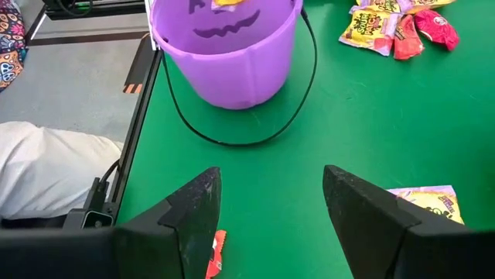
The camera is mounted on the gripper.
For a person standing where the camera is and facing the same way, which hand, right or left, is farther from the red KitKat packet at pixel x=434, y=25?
Left.
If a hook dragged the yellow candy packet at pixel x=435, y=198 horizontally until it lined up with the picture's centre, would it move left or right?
Left.
